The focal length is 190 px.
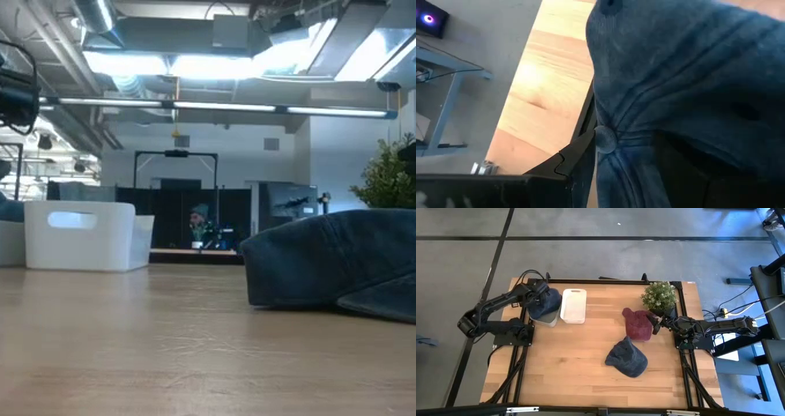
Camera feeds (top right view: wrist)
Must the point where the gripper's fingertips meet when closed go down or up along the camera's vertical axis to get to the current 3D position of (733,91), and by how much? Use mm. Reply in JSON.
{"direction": "up", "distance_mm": 26}

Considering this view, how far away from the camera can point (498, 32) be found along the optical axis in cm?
132.4

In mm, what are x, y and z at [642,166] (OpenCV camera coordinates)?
(23, 34, 105)

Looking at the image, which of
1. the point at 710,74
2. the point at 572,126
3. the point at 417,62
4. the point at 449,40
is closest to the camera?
the point at 710,74

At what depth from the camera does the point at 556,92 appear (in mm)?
233

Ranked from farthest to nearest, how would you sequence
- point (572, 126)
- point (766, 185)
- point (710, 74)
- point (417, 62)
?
point (417, 62) > point (572, 126) > point (710, 74) > point (766, 185)

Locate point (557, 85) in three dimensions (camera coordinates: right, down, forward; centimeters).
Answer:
(-5.7, -2.5, 23.4)

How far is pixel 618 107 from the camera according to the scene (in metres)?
0.112

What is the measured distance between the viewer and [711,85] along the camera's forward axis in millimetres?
91

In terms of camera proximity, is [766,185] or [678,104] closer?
[766,185]

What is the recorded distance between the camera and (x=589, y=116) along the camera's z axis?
8.42 inches

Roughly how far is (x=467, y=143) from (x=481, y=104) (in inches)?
10.89

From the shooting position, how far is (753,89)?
8.4 centimetres

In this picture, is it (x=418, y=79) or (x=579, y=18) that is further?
(x=418, y=79)

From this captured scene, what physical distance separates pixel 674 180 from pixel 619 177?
4.8 cm

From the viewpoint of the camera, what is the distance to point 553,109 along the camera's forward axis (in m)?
0.230

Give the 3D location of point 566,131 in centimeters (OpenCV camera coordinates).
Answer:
(-4.2, 2.9, 22.0)

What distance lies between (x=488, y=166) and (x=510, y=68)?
1145mm

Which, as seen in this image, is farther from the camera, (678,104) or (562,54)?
(562,54)

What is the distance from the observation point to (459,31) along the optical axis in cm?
144.6

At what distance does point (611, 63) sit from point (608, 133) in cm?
4.2

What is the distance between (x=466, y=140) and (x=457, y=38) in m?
0.809

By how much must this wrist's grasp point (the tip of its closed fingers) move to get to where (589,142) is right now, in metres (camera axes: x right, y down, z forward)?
(-0.016, -0.002, -0.025)

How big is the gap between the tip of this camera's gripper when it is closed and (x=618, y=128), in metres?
0.006

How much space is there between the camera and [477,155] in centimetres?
119.1

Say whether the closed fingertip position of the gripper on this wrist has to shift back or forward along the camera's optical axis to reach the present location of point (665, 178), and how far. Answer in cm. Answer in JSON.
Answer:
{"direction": "back", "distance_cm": 3.1}

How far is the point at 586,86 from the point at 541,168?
0.165m
